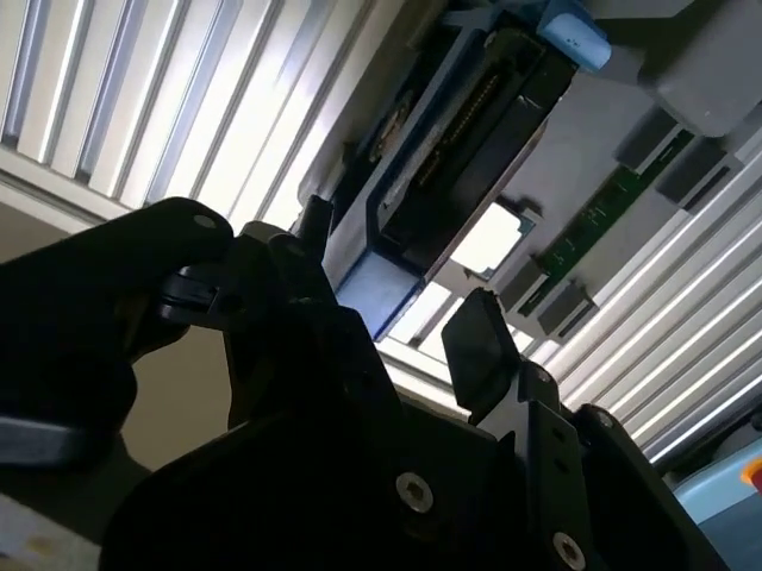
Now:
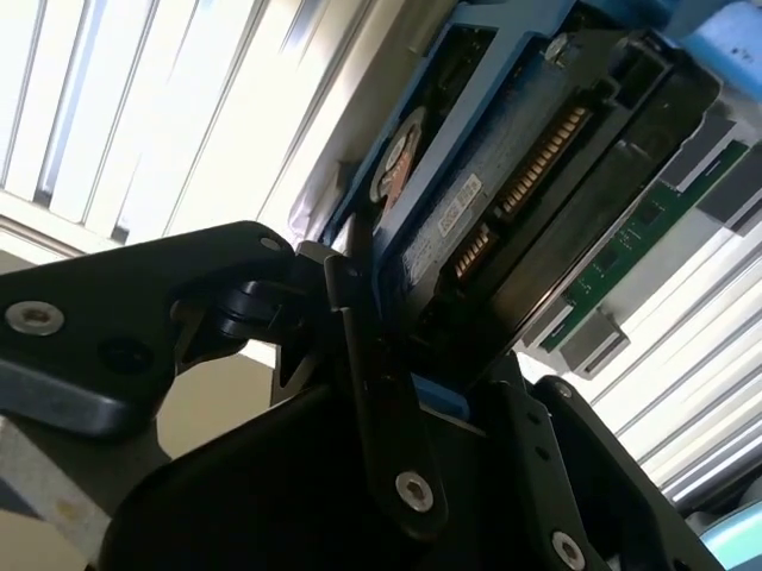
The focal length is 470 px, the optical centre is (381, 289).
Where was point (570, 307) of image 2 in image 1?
[545, 276]
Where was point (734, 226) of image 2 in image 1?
[686, 205]
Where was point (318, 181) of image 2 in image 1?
[325, 160]
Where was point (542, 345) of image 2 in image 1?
[520, 311]
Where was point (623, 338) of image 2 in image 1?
[592, 306]
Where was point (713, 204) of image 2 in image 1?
[666, 185]
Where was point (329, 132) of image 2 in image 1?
[334, 119]
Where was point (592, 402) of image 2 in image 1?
[570, 368]
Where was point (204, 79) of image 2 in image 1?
[227, 72]
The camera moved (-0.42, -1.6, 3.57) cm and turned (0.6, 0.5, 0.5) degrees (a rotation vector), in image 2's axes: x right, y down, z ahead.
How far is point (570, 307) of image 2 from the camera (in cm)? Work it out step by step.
Same point in image 1: (545, 276)
Lens distortion: small
Corrected for the turn = (545, 276) rotated by (-0.6, -0.5, -0.5) degrees = (540, 280)
Parallax in x = 540 − 570 = -30 px
Pixels from centre = 540 − 381 = 159 px
Depth = (focal length × move right − pixels from centre × move ahead) ÷ parallax = (470 × (-0.42) − 159 × 3.57) ÷ (-30) = (-197.4 − 567.63) ÷ (-30) = -765.03 ÷ (-30) = 25.5 cm
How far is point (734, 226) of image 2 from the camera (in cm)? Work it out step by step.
Same point in image 1: (686, 205)
Lens distortion: small
Corrected for the turn = (686, 205) rotated by (-0.6, -0.5, -0.5) degrees = (679, 208)
Parallax in x = 679 − 734 = -55 px
Pixels from centre = 679 − 381 = 298 px
Depth = (focal length × move right − pixels from centre × move ahead) ÷ parallax = (470 × (-0.42) − 298 × 3.57) ÷ (-55) = (-197.4 − 1063.86) ÷ (-55) = -1261.26 ÷ (-55) = 22.9 cm
